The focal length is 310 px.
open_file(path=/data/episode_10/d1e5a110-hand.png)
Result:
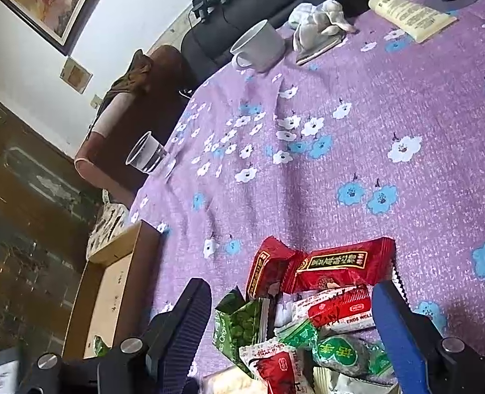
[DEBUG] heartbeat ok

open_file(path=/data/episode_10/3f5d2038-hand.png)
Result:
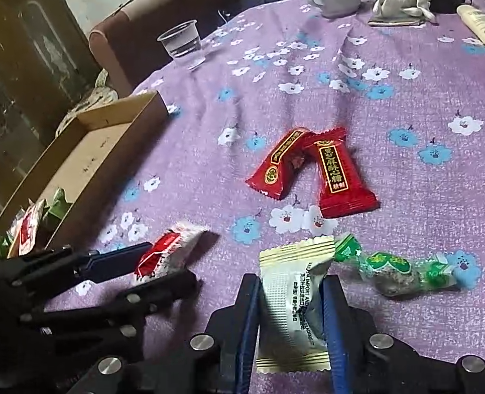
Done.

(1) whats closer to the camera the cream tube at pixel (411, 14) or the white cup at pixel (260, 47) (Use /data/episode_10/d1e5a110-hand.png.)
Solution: The cream tube is in front.
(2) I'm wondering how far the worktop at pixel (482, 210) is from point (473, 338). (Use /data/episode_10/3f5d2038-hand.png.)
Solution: Just about 3.1 inches.
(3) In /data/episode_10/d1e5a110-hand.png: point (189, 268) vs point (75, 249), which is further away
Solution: Probably point (75, 249).
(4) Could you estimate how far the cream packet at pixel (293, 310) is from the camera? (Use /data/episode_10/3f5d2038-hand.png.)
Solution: About 4.2 inches from the camera.
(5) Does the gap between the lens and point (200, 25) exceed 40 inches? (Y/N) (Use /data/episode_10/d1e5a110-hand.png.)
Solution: Y
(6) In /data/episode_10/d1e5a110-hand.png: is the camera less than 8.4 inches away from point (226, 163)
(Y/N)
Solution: N
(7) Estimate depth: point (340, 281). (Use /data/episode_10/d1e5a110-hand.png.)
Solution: Approximately 6.6 inches.
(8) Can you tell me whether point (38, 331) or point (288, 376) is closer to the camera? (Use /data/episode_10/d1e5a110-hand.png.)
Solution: Going with point (288, 376).
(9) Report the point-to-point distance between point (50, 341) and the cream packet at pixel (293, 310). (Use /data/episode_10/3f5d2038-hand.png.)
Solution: Close to 4.1 inches.
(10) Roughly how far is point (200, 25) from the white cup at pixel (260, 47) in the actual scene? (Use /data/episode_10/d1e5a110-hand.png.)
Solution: That's roughly 51.9 inches.
